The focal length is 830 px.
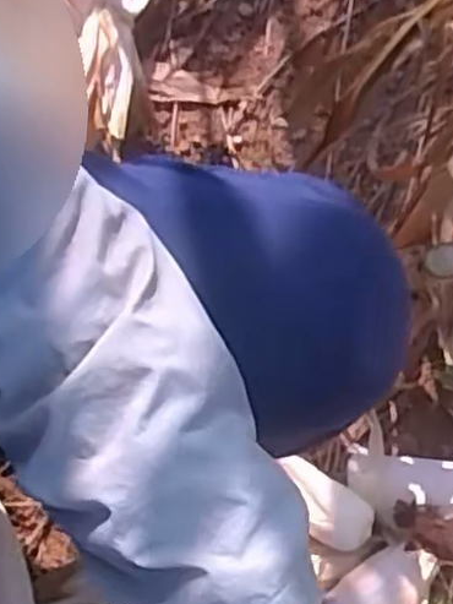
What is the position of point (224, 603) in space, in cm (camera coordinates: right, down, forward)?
(-0.1, 9.5, 25.8)

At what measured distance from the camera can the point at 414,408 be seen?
2.558ft

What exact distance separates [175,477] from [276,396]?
96mm

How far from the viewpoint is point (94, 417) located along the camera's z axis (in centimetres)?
26.8

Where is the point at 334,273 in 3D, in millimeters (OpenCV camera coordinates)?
(44, -11, 332)

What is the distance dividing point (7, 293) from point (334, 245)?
0.132 m

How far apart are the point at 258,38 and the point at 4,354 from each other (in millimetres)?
609

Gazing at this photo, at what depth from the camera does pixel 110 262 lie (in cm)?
27.9

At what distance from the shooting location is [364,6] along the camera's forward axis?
858 mm

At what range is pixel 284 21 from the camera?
0.814 meters

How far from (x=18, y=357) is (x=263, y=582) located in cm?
10.6

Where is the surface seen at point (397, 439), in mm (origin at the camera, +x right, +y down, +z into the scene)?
(163, 131, 783)

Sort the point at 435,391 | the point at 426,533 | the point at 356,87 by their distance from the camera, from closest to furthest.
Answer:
the point at 356,87, the point at 426,533, the point at 435,391

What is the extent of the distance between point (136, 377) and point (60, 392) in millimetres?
25

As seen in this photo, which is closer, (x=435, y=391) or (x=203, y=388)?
(x=203, y=388)

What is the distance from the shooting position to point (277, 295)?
0.332 m

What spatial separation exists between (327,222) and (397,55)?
0.827 feet

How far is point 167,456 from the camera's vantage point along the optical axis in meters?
0.259

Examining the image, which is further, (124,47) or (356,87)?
(124,47)

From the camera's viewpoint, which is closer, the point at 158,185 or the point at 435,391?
the point at 158,185

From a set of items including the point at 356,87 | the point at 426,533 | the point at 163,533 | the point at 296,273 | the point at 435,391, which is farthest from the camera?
the point at 435,391

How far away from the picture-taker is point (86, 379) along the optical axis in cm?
26.6

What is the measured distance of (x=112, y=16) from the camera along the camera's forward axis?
0.706 m
